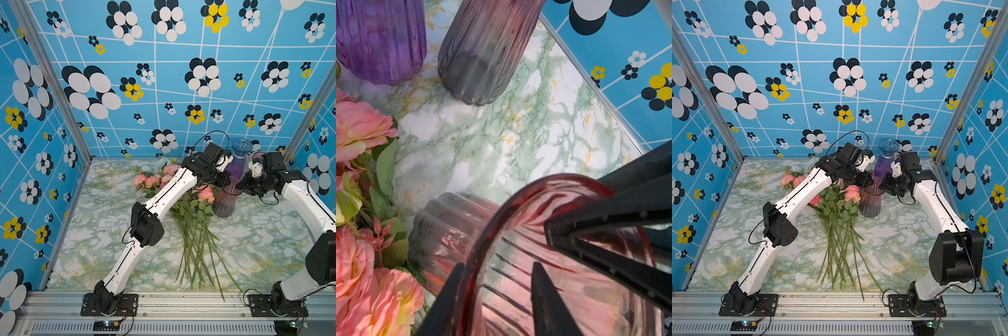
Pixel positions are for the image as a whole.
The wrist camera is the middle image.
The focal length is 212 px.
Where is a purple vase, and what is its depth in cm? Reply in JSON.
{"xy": [373, 28], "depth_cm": 20.6}
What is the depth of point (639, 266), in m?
0.098
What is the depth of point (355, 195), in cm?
17.4
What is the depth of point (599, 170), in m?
0.399
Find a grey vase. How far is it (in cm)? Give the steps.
Location: (485, 47)
Opposite edges: (460, 4), (526, 45)
Span in pixels = √((526 − 460)² + (45 − 4)²) = 78 px
Actual span ≈ 8.1 cm
Distance = focal length × actual span / span in pixels = 212 × 8.1 / 78 = 22.0 cm
